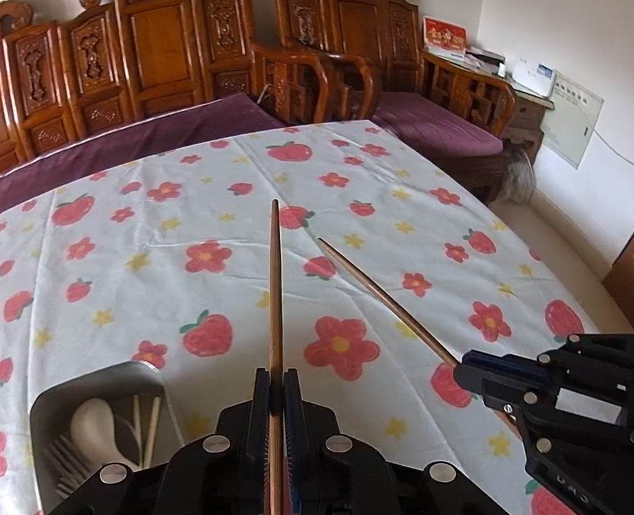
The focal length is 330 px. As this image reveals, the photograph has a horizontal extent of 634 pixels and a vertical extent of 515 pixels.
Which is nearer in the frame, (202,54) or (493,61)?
(202,54)

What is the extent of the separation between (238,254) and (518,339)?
34.2cm

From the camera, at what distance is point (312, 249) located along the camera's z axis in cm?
39.3

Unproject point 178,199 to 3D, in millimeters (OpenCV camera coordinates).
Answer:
(-198, -88, 448)

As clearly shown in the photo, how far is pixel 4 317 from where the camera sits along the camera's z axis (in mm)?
270

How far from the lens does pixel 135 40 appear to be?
2.800 feet

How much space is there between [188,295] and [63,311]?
15.6 centimetres

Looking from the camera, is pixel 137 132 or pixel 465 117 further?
pixel 465 117

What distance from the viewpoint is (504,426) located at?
250mm

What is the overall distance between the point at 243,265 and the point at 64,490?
29.2 cm

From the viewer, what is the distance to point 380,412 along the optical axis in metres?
0.26

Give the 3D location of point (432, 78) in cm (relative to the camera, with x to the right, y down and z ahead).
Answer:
(56.1, -85.5, 134.6)

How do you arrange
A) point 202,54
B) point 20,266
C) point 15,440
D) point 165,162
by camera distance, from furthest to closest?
point 202,54, point 165,162, point 20,266, point 15,440

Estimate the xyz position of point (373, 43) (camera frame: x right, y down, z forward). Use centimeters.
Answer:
(27.4, -95.0, 123.9)

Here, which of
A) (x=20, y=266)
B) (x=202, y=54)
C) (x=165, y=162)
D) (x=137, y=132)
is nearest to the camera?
(x=20, y=266)

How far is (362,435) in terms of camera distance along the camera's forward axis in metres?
0.24

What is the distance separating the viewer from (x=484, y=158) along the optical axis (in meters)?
1.07

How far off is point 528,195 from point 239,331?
184.0 cm

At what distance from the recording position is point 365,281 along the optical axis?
0.35 m

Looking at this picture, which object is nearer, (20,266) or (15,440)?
(15,440)

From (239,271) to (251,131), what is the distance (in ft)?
2.16

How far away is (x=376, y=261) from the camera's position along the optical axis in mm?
389

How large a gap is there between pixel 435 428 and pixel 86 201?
1.873ft
